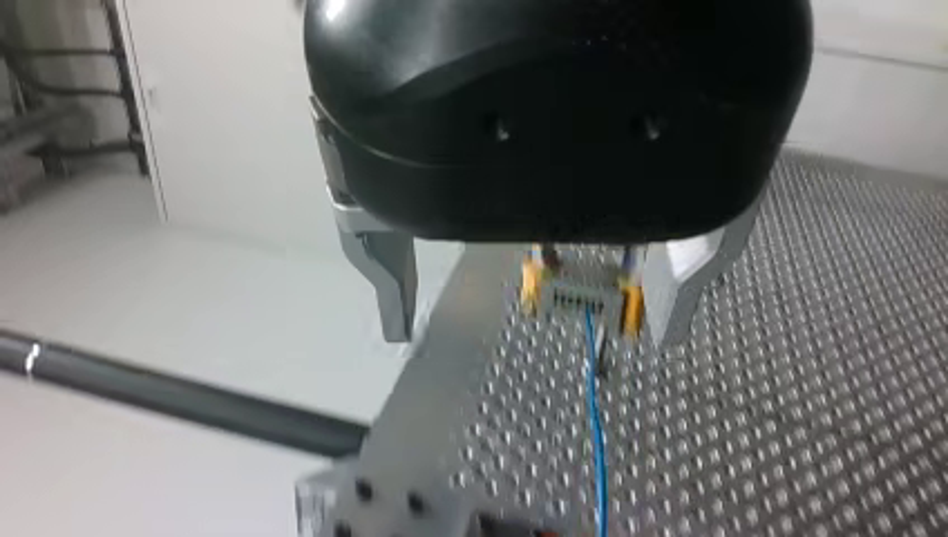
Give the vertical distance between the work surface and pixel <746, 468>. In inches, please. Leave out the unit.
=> 0.0
